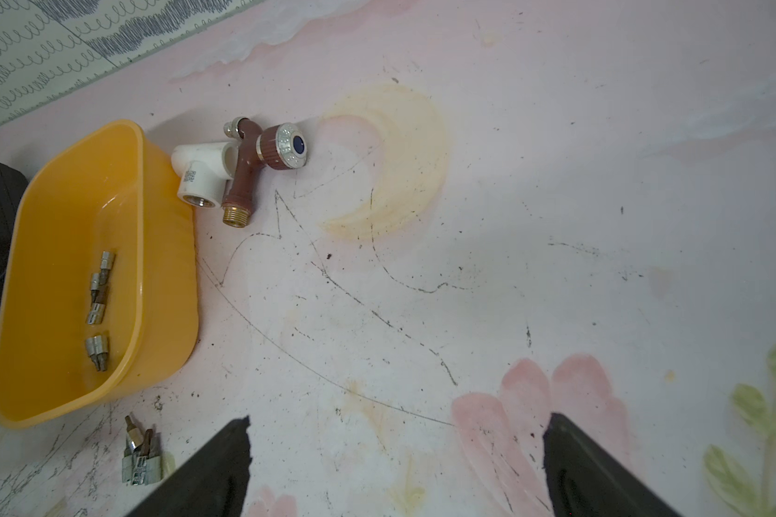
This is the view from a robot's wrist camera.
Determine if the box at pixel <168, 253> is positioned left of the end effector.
yes

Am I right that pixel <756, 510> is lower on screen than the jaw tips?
yes

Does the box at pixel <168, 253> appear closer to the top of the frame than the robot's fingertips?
yes

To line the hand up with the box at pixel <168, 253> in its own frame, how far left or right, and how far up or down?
left 199 mm, then down 34 mm

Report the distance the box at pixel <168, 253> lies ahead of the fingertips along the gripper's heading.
approximately 181 mm

